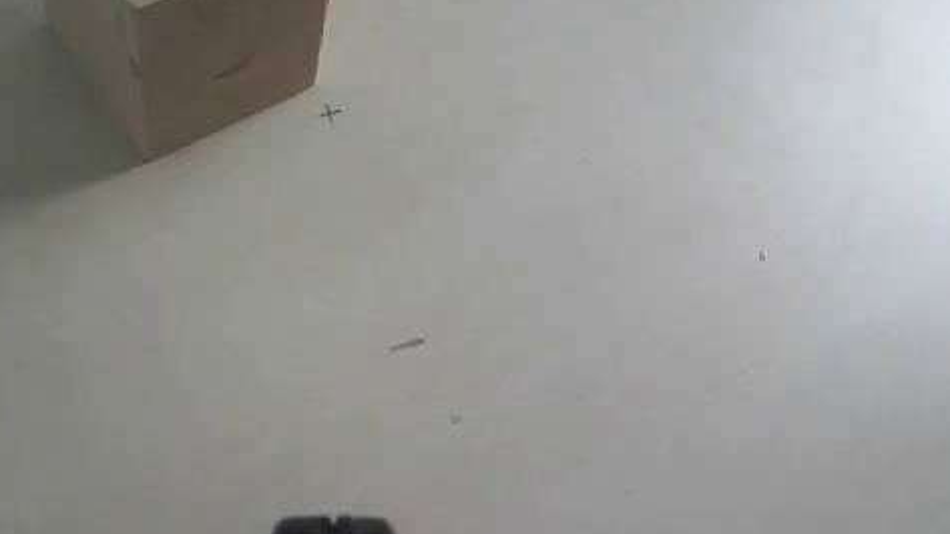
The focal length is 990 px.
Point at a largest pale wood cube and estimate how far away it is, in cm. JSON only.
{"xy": [195, 51], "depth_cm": 33.7}
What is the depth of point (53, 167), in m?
0.37
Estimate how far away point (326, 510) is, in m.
0.32
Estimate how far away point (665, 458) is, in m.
0.34
